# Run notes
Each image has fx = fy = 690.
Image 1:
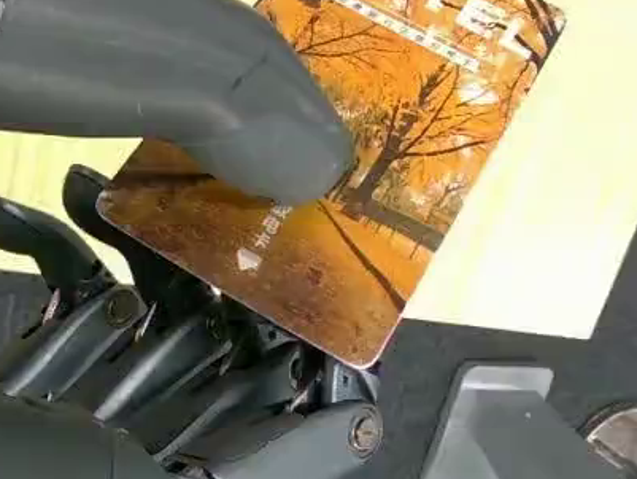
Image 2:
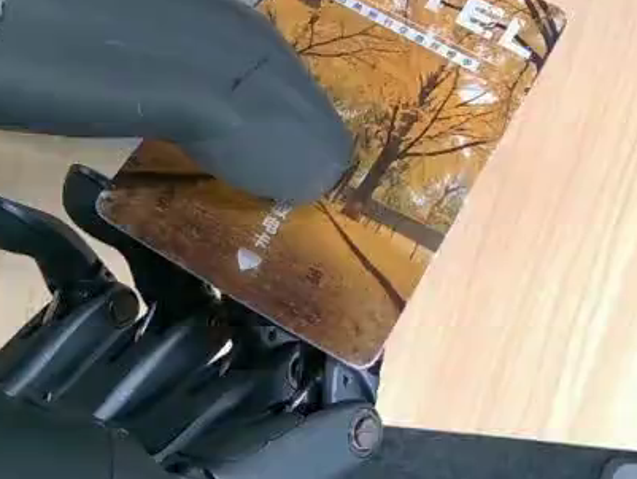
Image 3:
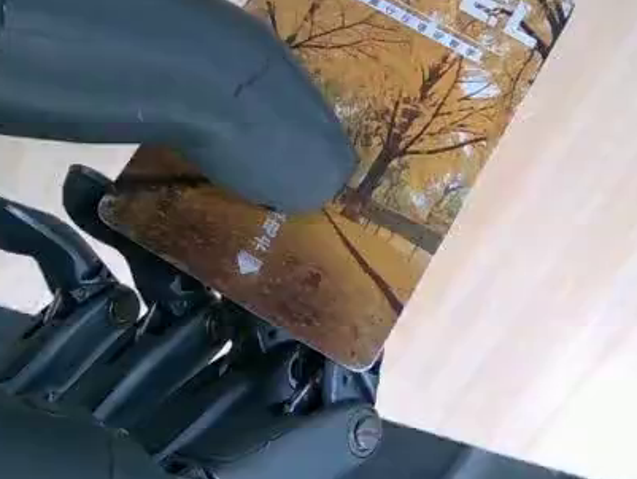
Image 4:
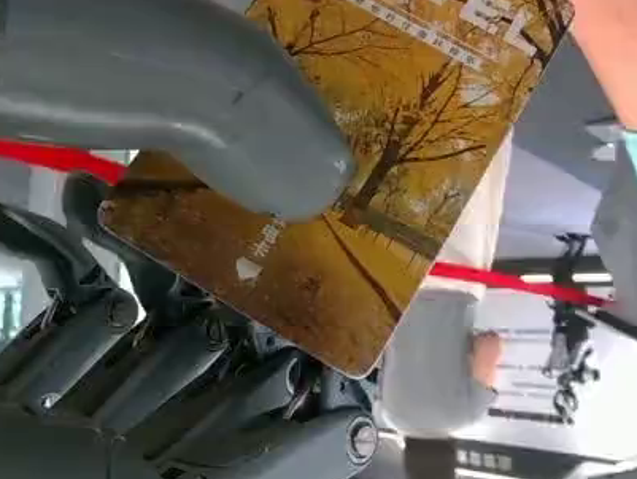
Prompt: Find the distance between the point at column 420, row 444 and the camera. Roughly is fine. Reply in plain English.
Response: It's about 2.4 meters away.

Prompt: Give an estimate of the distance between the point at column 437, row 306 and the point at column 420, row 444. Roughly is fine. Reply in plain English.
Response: Around 0.5 meters.

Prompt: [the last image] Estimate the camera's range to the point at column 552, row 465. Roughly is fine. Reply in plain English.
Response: I'd say 6.7 meters.

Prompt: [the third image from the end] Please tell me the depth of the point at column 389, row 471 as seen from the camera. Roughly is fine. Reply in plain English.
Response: 1.2 meters from the camera.

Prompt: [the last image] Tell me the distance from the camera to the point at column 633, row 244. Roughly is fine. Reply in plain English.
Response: The camera is 3.1 meters from the point at column 633, row 244.

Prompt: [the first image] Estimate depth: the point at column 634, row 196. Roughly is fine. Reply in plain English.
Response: Looks like 0.4 meters.

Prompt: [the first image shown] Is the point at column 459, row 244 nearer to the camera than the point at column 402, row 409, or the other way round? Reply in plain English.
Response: Should be the point at column 459, row 244.

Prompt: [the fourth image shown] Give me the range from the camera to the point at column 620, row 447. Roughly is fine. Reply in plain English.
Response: Roughly 6.4 meters.

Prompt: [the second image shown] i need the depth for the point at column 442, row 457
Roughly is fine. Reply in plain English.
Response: About 1.2 meters.

